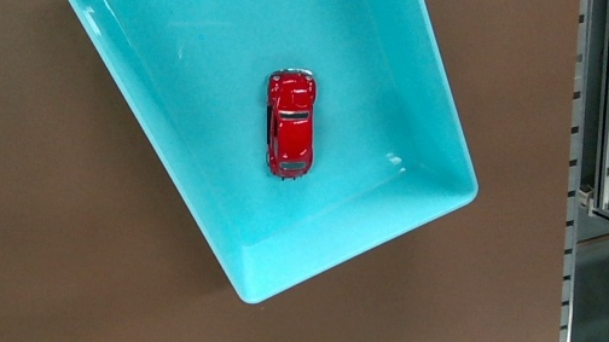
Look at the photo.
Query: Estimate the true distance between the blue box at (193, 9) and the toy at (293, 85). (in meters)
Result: 0.116 m.
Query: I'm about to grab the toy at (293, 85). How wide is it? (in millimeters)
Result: 42 mm.
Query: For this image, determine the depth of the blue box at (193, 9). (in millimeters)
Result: 429 mm.
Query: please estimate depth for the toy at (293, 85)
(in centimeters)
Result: 42.7 cm.
